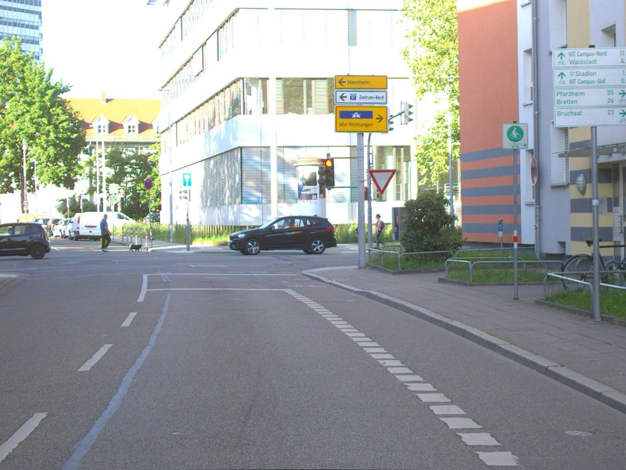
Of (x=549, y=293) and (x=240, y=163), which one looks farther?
(x=240, y=163)

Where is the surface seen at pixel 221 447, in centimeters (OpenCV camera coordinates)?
(-60, 137, 871)

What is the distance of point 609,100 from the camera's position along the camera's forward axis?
17.2m

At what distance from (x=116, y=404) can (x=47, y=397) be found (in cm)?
89

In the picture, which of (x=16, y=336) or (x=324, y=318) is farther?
(x=324, y=318)

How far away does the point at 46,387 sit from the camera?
39.7 feet

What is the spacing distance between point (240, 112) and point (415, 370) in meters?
65.1

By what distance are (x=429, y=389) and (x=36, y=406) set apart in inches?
133

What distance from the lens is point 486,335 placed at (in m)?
16.5

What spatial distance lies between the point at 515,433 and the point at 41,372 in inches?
231

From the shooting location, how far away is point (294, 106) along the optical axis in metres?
73.5

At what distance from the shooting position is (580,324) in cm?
1735

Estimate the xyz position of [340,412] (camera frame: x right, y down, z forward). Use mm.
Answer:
(209, 1349, 10288)

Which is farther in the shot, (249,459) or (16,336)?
(16,336)

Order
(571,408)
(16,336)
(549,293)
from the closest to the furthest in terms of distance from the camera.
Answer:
(571,408) < (16,336) < (549,293)

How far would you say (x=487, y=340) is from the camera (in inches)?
648

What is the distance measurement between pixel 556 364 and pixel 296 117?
60509mm

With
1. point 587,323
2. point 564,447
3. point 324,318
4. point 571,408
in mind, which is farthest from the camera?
point 324,318

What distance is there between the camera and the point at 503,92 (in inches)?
1601

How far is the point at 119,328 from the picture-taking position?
745 inches

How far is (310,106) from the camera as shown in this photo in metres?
78.1

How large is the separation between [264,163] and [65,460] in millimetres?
64887

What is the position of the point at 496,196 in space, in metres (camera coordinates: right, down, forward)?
(5.67, -1.20, 41.45)
